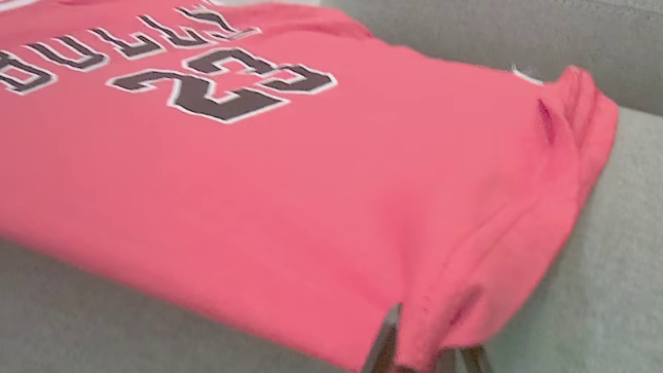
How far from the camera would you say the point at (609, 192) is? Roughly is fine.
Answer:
22 centimeters
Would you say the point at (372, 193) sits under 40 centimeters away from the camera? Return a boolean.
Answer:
true
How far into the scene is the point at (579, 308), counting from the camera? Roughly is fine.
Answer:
17 centimeters
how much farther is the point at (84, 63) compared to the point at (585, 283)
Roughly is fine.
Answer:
9 centimeters
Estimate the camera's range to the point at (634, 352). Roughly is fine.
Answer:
16 centimeters
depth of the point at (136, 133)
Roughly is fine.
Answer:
22 centimeters
